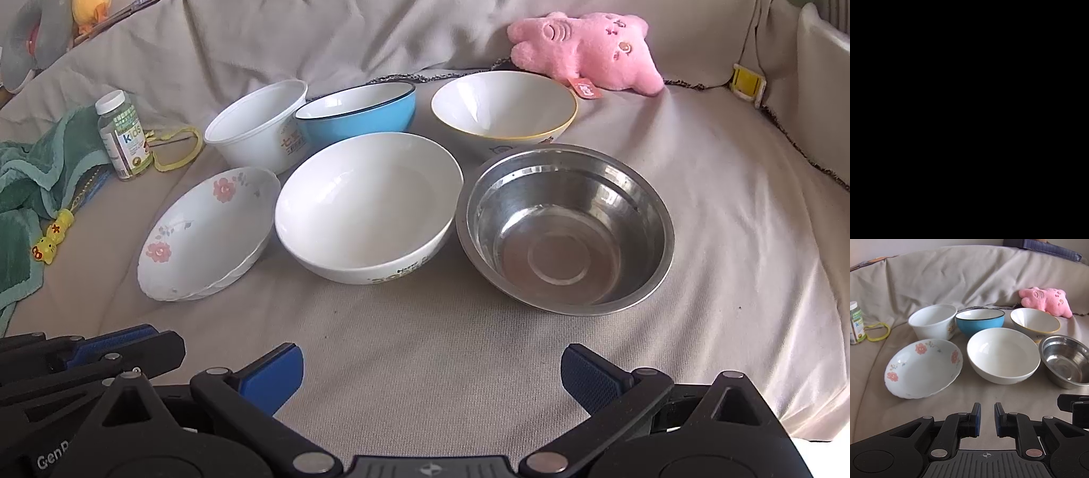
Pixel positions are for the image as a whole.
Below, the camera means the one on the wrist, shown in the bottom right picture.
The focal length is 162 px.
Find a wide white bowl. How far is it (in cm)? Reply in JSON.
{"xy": [1004, 354], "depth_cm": 38.5}
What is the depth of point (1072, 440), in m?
0.06
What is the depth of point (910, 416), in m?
0.29
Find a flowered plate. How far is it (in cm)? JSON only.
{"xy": [924, 368], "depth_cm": 37.8}
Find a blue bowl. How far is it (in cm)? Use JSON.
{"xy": [980, 322], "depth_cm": 38.5}
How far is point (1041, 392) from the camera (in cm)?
34.3
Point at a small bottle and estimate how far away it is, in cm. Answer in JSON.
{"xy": [853, 323], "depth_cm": 42.1}
